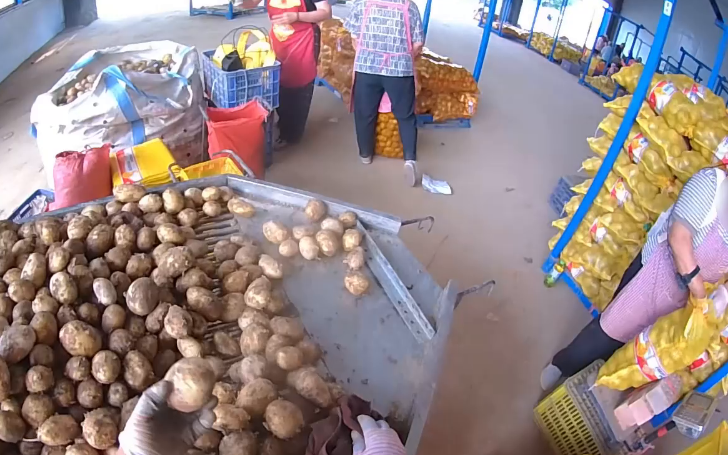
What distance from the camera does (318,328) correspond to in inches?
35.01

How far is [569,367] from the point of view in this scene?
1.82 m

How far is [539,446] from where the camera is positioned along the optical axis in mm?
1535

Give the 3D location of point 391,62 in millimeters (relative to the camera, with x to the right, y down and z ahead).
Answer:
(219, -1137, 2482)

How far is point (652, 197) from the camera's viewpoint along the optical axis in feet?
5.93

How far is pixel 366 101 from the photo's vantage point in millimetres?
2760

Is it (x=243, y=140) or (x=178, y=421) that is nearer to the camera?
(x=178, y=421)

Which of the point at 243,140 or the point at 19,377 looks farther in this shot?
the point at 243,140

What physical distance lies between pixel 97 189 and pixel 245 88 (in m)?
1.08

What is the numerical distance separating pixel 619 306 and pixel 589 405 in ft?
1.56

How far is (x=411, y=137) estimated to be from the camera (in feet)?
9.22

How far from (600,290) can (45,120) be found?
147.30 inches

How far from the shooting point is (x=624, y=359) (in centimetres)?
131.7

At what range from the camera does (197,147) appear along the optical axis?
2.20 m

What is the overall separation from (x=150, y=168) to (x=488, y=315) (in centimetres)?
196.8

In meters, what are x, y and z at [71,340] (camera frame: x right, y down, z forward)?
(-0.514, 0.191, 0.513)

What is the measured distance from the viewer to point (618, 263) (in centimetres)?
207.2

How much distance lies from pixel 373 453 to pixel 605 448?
1.48 meters

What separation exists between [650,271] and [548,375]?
86.4cm

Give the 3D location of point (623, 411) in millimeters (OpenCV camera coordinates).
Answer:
(1215, 763, 1295)
